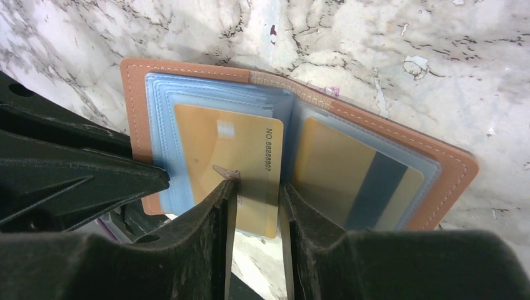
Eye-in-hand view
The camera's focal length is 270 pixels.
TCP to the gold credit card located at (232, 140) along tool axis (mm)	6
the wallet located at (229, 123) fingertip range (mm)	42
the gold credit card located at (232, 140) left/right of gripper	left
